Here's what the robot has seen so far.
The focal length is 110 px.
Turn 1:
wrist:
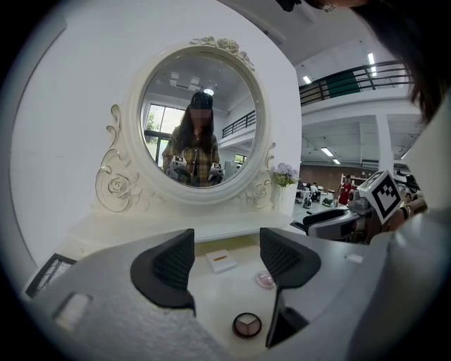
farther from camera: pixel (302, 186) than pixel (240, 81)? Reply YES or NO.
YES.
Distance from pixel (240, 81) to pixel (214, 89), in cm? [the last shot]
14.8
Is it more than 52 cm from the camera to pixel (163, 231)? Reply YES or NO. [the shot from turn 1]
NO.
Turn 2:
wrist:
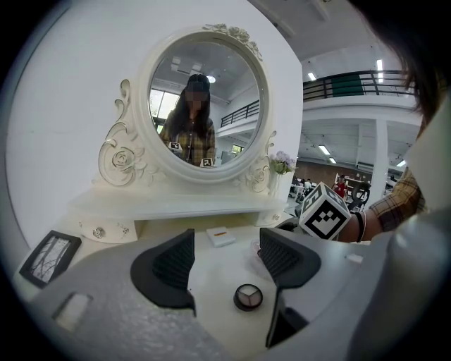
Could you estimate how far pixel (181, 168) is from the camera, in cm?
30.3
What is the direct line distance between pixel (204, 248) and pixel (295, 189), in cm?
573.0
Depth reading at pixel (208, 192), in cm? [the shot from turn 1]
34.2
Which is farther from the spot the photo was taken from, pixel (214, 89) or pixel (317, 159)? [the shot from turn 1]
pixel (317, 159)
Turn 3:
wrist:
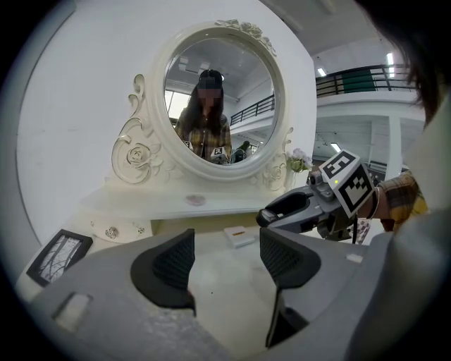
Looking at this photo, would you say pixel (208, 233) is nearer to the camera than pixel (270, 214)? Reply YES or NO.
NO.
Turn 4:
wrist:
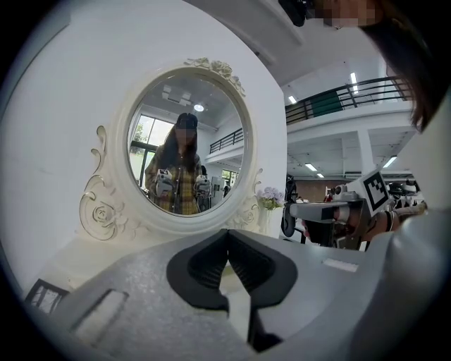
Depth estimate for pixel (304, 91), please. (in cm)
285.1
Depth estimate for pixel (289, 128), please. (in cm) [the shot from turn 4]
241.7
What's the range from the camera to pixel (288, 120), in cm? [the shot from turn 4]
267.4
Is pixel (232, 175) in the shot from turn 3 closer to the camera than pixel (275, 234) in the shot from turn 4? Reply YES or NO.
YES.
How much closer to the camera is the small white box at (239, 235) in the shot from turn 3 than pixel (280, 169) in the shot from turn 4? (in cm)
37.9
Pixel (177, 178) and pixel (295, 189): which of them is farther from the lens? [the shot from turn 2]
pixel (295, 189)
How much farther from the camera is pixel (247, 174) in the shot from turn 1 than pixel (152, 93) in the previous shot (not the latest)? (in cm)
20.3
